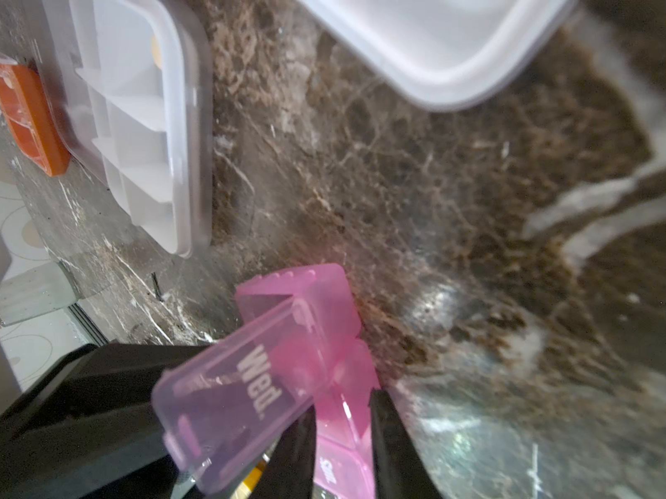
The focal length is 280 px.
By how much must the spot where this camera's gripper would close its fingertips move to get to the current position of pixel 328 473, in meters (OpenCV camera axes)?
(-0.006, 0.029, 0.011)

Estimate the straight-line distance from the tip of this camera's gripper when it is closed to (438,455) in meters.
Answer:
0.041

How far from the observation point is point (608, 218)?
52mm

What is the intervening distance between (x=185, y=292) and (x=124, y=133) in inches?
3.95

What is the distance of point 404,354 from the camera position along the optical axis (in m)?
0.095

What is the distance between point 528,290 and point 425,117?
0.149ft

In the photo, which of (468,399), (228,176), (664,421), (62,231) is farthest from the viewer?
(62,231)

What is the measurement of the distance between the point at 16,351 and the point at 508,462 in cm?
80.9

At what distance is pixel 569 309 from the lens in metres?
0.061

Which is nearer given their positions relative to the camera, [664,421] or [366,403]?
[664,421]

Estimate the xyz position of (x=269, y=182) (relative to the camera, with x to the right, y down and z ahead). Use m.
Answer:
(-0.023, -0.023, 0.104)

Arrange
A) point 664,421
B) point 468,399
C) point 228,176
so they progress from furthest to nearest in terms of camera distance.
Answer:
point 228,176 > point 468,399 > point 664,421

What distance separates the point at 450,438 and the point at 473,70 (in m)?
0.104

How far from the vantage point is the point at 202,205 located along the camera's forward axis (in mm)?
126

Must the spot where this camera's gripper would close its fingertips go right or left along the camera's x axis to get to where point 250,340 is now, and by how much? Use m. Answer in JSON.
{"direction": "left", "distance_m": 0.026}

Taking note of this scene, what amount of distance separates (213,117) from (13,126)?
234mm

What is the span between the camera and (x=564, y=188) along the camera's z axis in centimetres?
5.4

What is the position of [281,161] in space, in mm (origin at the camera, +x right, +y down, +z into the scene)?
(-18, -28, 97)

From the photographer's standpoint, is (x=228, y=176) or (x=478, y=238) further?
(x=228, y=176)

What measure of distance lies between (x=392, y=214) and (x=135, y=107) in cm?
10.2

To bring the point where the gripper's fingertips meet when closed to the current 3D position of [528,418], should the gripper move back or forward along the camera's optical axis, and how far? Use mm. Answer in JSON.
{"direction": "back", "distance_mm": 19}

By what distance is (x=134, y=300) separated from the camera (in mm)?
266

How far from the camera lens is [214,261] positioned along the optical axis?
150mm

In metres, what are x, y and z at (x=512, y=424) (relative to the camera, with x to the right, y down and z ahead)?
(0.053, 0.048, 0.080)

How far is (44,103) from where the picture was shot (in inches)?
7.64

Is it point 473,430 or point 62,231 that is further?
point 62,231

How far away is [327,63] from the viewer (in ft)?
0.245
